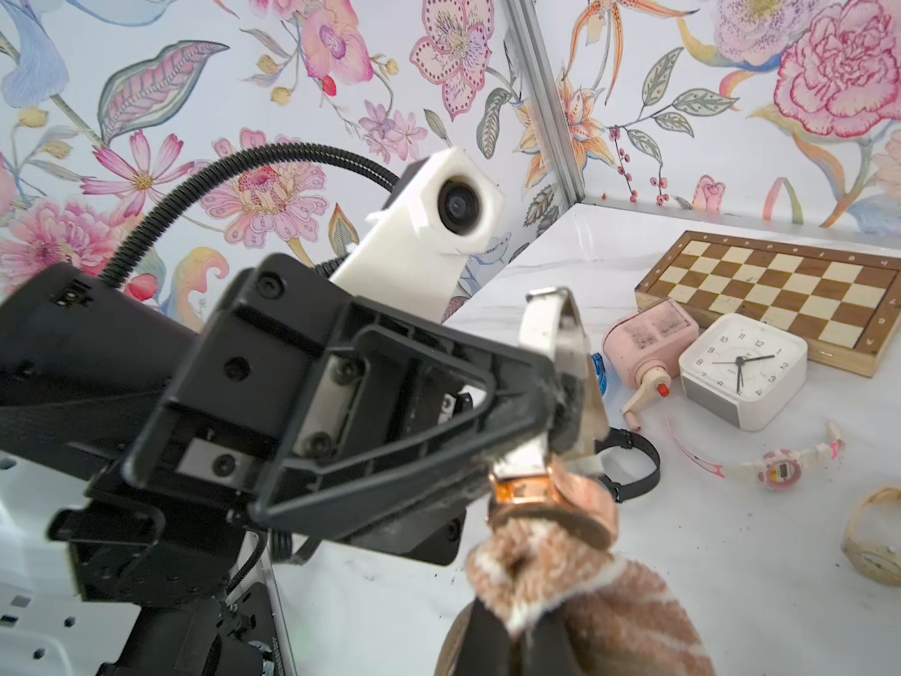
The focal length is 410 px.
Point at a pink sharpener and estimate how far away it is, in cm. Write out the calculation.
Location: (648, 343)
Endpoints: (611, 329), (672, 380)
Span in the image = sqrt((672 - 611)**2 + (380 - 329)**2) = 80 px
Real span ~ 8.0 cm
Distance = focal length * real span / span in the image = 410 * 8.0 / 80 = 41.0 cm
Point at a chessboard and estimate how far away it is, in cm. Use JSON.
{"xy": [781, 291], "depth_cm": 42.4}
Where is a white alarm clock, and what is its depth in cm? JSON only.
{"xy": [744, 368], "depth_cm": 37.7}
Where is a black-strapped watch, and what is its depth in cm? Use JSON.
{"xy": [635, 464], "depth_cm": 39.4}
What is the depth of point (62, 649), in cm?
25.8
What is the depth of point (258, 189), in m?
0.550
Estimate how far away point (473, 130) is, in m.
0.698
